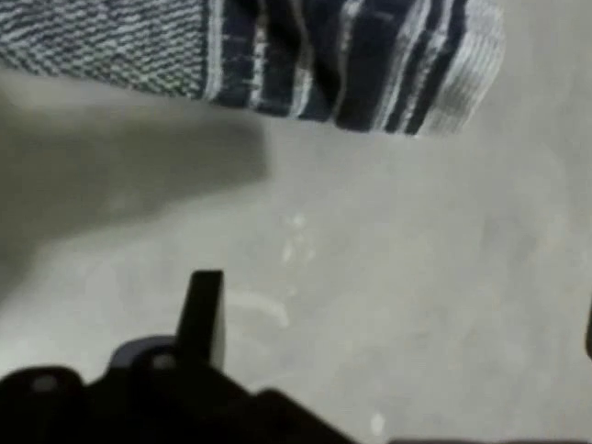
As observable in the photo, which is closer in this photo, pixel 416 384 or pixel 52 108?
pixel 52 108

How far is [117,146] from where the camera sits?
242 millimetres

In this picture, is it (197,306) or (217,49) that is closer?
(197,306)

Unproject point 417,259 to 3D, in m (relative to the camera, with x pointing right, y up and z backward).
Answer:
(0.061, -0.019, -0.338)

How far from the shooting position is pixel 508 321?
1.264 ft

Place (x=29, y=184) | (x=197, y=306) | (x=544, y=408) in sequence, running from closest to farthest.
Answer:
1. (x=197, y=306)
2. (x=29, y=184)
3. (x=544, y=408)

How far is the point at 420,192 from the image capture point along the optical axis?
0.337 m

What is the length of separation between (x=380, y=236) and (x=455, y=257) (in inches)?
2.22

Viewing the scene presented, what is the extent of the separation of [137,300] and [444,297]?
0.561ft

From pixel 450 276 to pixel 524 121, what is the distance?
0.343 feet

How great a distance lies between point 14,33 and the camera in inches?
7.85

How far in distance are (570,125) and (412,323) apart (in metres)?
0.173

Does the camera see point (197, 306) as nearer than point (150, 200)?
Yes

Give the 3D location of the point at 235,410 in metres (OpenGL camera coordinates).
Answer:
(-0.009, -0.027, -0.095)

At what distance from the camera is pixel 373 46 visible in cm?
21.4

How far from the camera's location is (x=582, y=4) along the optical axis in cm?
41.7

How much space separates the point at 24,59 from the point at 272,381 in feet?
0.529

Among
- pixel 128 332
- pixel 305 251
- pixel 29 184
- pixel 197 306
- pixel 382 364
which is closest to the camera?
pixel 197 306

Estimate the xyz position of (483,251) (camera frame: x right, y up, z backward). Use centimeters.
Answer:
(10.2, -1.6, -36.9)

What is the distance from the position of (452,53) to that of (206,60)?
81 mm

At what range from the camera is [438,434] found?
35.5 cm

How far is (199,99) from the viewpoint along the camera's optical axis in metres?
0.240

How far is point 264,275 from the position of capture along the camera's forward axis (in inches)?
11.11
